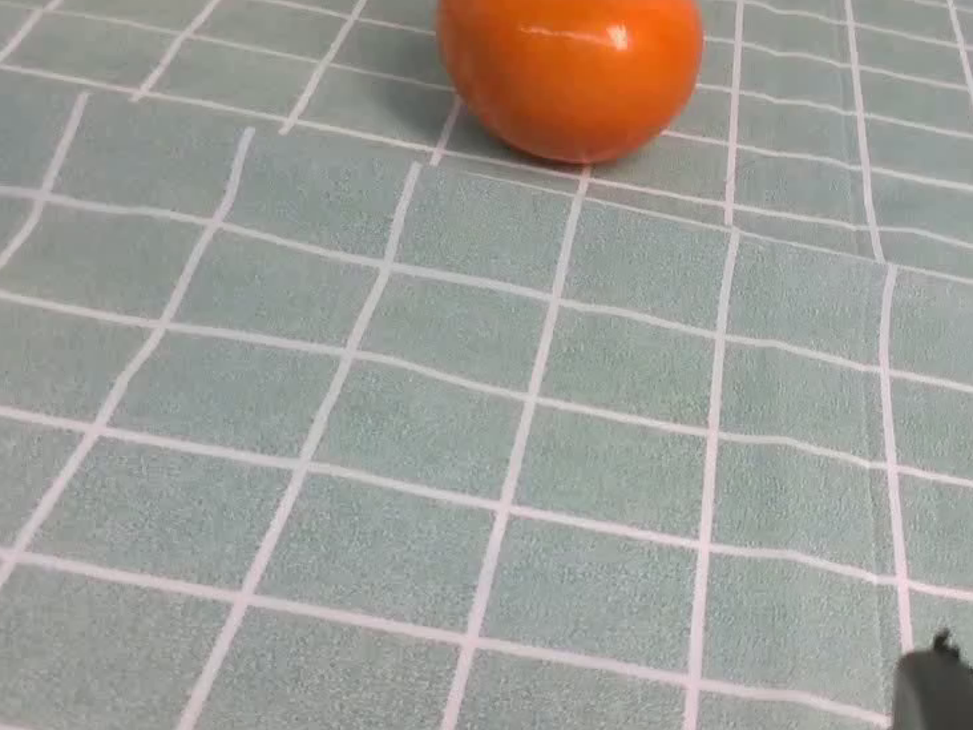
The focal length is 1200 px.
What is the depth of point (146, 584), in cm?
24.9
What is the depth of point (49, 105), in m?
0.35
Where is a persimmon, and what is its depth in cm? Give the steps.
Location: (570, 49)
Edge pixels: (441, 56), (702, 56)
Span in pixels = 702 − 441 = 261 px
Physical span ≈ 8.0 cm
Depth = focal length × physical span ÷ span in pixels = 1200 × 8.0 ÷ 261 = 36.8 cm
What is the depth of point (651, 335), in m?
0.33
